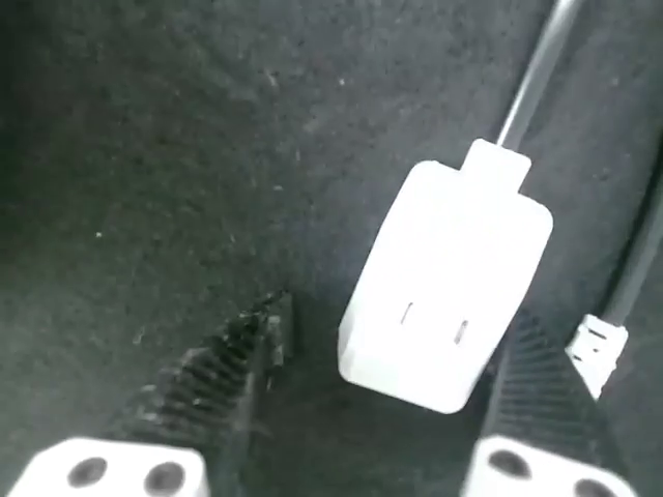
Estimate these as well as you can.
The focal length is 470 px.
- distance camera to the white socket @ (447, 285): 10 centimetres
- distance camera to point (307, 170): 11 centimetres
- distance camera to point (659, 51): 10 centimetres
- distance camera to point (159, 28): 10 centimetres
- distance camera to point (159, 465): 7 centimetres
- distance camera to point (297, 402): 13 centimetres
